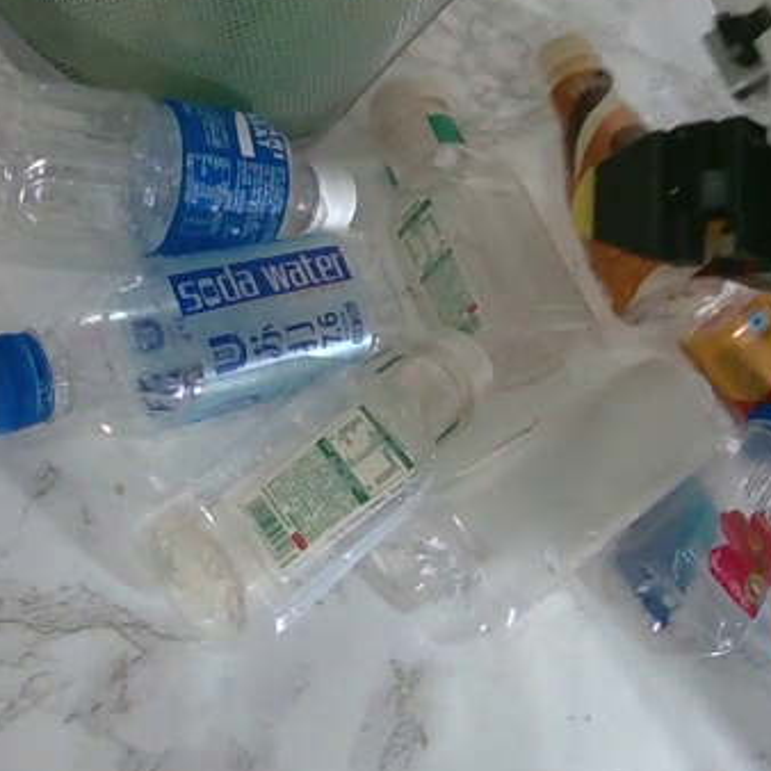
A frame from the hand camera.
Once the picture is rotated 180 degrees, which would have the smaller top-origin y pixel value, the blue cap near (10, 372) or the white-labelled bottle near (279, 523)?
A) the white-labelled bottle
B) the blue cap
A
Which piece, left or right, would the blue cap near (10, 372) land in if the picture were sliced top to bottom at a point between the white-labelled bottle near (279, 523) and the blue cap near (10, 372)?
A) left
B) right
A
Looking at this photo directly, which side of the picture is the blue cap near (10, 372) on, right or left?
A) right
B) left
B
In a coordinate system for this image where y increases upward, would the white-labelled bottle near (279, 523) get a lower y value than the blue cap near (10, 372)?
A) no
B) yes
B
